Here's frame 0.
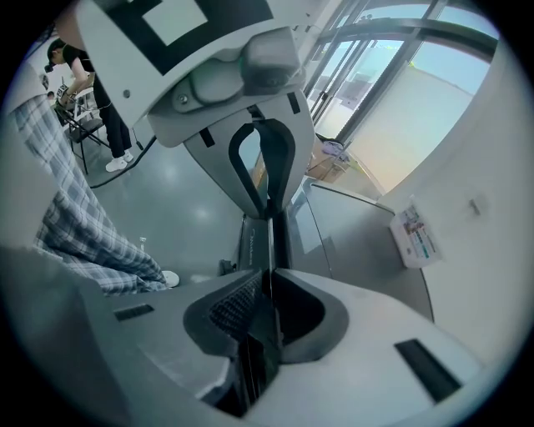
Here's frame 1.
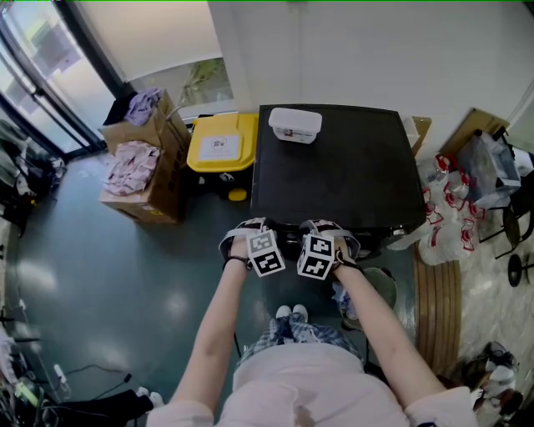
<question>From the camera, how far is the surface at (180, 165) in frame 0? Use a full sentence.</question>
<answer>Looking through the camera, the surface at (180, 165) in frame 0 is about 113.5 centimetres away.</answer>
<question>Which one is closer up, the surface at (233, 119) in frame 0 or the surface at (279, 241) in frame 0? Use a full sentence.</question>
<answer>Of the surface at (233, 119) in frame 0 and the surface at (279, 241) in frame 0, the lower depth value goes to the surface at (233, 119) in frame 0.</answer>
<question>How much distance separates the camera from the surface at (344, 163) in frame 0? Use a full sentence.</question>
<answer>The surface at (344, 163) in frame 0 is at a depth of 100.6 centimetres.</answer>
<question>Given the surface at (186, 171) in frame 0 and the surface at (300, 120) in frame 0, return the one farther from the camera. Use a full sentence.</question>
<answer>As for the surface at (186, 171) in frame 0 and the surface at (300, 120) in frame 0, the farther away is the surface at (186, 171) in frame 0.</answer>
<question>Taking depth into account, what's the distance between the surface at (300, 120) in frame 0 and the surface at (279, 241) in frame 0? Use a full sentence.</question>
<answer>The straight-line distance between the surface at (300, 120) in frame 0 and the surface at (279, 241) in frame 0 is 11.8 centimetres.</answer>
